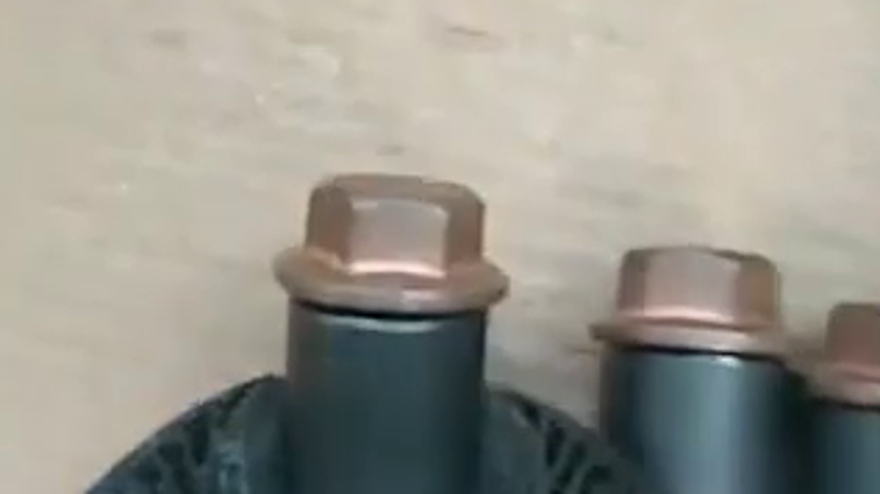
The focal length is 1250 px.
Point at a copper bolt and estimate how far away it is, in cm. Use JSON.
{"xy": [712, 301], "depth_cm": 11.5}
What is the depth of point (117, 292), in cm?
15.0
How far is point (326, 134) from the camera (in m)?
0.15
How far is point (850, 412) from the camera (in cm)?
11.6
